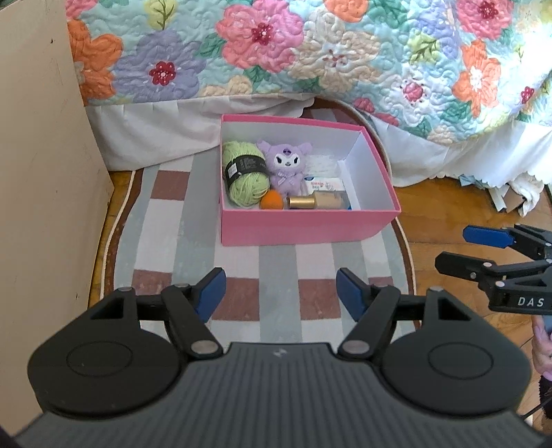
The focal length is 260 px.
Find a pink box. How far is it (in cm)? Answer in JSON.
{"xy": [374, 203], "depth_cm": 44.0}
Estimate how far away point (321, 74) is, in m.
0.396
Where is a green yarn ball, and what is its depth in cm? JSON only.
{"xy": [250, 187], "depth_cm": 39.3}
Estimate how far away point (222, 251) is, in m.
0.388
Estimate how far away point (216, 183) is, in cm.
45.5
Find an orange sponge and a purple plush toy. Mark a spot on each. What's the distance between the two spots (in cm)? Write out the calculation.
Orange sponge: at (271, 201), depth ≈ 42.0 cm
Purple plush toy: at (286, 161), depth ≈ 43.8 cm
Gap across the image ≈ 7.5 cm
Depth gap = 43.8 - 42.0 = 1.8 cm
Straight-line distance = √(gap across the image² + depth gap²) = √(7.5² + 1.8²) = 7.7 cm
